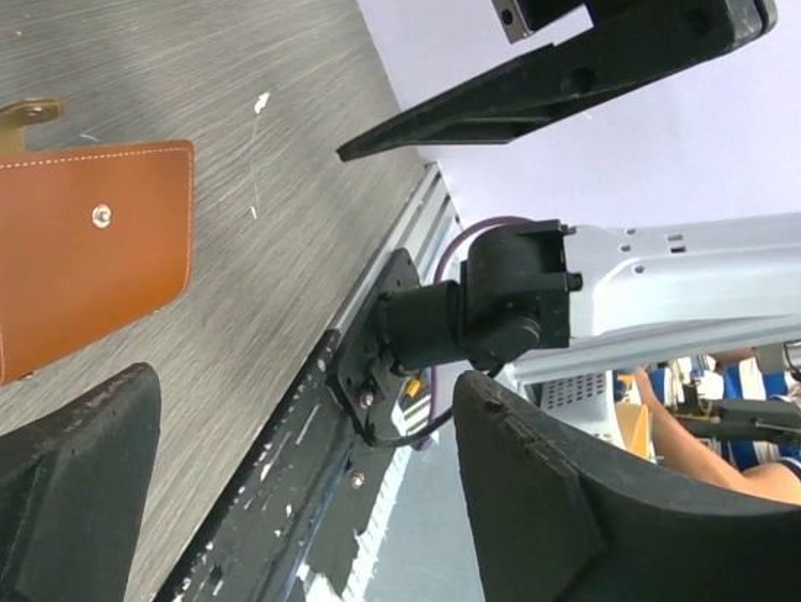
Input: What is the depth gap between the gripper fingertips and the wallet seen at (45, 241), along the approach direction only? A rough figure will do. Say it as you would aloud.
Output: Three inches.
Input: Relative to the gripper, how far over to the left or right is the wallet seen at (45, 241)? A rough figure will do. Say it as you would aloud.
Output: Left by four inches.
